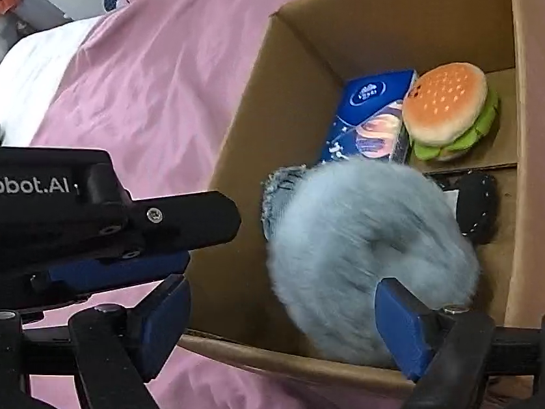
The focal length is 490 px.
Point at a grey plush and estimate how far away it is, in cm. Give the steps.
Position in the image: (358, 222)
Opposite edges: (289, 314), (441, 195)
Span in pixels = √((441 - 289)² + (314 - 195)²) = 193 px
Actual span ≈ 7.9 cm
Distance = focal length × actual span / span in pixels = 490 × 7.9 / 193 = 20.1 cm
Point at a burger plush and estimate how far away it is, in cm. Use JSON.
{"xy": [452, 107], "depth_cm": 22.7}
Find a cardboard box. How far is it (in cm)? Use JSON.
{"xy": [473, 1], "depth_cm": 22.1}
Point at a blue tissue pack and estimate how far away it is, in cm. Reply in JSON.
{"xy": [369, 119], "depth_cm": 27.1}
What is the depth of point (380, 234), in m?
0.185
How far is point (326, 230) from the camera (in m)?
0.188
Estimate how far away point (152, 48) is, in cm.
52.8
